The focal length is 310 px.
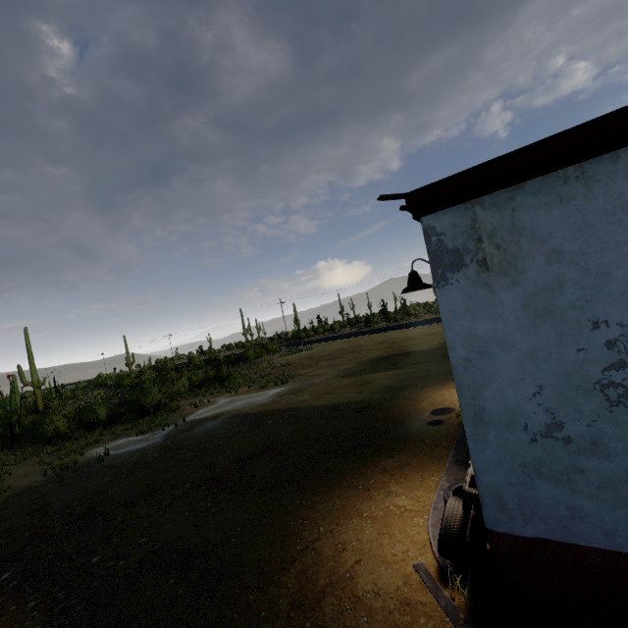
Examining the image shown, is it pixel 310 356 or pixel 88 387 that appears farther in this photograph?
pixel 88 387

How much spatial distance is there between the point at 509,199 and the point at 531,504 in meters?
2.78

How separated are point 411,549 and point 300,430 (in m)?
6.55

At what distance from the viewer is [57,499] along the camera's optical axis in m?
9.45

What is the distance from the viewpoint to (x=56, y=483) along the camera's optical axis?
11.2m

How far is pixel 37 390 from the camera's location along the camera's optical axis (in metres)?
34.4

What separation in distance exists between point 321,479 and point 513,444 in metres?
4.82

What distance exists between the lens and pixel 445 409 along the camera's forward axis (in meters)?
9.05

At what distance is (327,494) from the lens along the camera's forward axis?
611 cm

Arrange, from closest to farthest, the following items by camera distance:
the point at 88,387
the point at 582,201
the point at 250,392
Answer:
the point at 582,201, the point at 250,392, the point at 88,387

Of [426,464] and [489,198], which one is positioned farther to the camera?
[426,464]

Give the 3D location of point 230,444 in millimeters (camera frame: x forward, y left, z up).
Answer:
(10711, 2862, -4468)

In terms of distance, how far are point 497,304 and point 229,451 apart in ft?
31.3

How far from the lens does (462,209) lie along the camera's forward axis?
2.95 meters

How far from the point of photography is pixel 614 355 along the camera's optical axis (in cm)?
248

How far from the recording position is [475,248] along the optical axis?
2928mm

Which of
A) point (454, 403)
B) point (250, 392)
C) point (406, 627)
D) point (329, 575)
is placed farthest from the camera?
point (250, 392)

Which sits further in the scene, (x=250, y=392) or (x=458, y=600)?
(x=250, y=392)

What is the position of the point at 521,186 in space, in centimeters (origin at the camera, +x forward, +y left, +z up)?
(269, -178, 109)

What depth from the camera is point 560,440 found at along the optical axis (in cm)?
272

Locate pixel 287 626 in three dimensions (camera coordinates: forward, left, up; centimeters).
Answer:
(351, 29, -349)

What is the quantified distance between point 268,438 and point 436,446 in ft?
18.7

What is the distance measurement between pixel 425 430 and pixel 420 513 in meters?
3.30
